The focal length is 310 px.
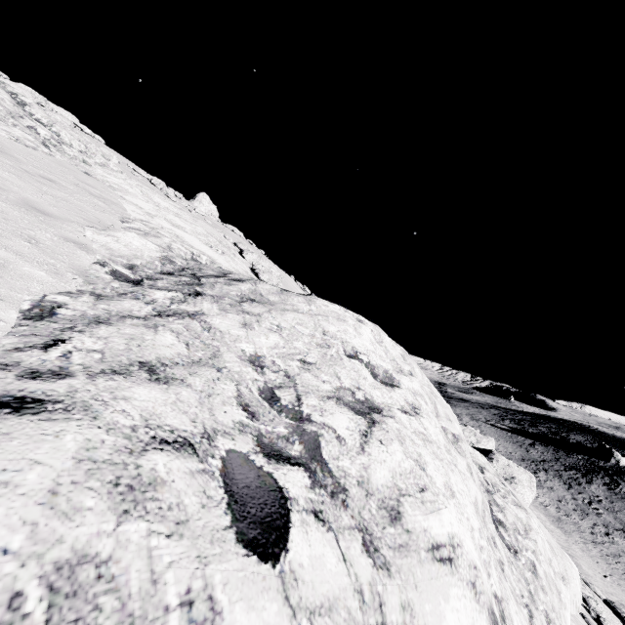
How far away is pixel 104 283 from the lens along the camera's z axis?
4.77 m

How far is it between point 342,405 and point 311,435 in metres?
0.84

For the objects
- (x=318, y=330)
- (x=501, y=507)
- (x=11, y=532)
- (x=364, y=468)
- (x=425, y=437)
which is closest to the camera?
(x=11, y=532)

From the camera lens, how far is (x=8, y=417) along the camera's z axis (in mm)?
2104

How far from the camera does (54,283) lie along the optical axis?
415 cm

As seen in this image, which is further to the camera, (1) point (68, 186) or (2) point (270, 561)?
(1) point (68, 186)

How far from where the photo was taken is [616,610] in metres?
13.7

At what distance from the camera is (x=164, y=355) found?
3.64 metres

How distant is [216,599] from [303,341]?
12.5ft

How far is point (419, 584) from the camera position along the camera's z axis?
316 cm

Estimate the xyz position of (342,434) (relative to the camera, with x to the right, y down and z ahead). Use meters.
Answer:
(0.39, 1.60, 4.11)

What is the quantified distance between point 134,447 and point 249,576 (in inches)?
47.7

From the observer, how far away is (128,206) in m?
10.7

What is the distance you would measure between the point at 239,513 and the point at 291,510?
536mm

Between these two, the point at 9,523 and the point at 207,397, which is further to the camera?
the point at 207,397

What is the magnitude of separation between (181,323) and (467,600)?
4.73 m

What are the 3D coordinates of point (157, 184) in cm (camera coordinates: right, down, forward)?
(-1028, -853, 2075)

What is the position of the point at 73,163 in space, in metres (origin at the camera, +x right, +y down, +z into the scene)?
(-8.80, -5.49, 11.52)

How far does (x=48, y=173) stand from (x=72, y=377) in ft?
29.6

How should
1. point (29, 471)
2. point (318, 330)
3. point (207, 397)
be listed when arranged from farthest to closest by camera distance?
point (318, 330) → point (207, 397) → point (29, 471)

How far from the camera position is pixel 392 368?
643cm

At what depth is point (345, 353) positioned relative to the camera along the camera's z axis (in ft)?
18.7

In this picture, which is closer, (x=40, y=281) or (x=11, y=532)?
(x=11, y=532)
